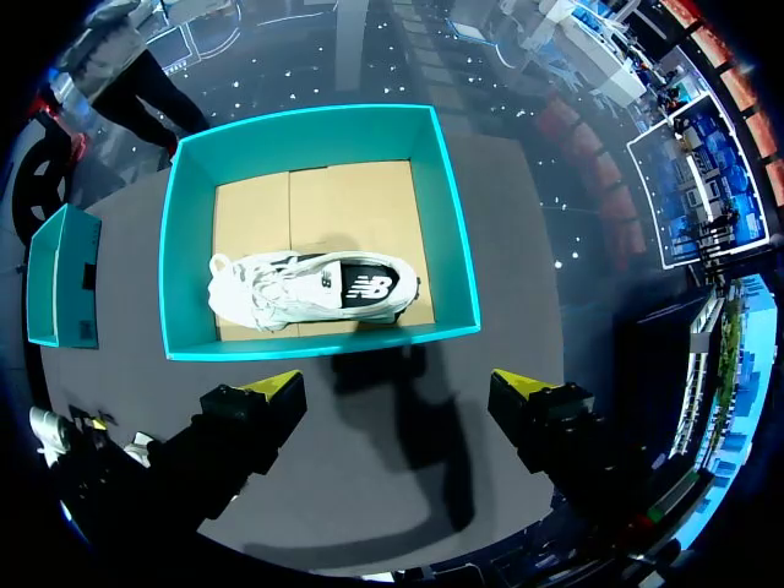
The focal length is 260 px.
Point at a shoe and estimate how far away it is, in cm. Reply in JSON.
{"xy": [267, 290], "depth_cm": 28.7}
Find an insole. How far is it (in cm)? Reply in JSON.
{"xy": [369, 284], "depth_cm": 34.0}
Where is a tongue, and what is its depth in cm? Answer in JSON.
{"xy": [320, 288], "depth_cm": 28.1}
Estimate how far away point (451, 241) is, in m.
0.307
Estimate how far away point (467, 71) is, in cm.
52.7
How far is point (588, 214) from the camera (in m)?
0.562
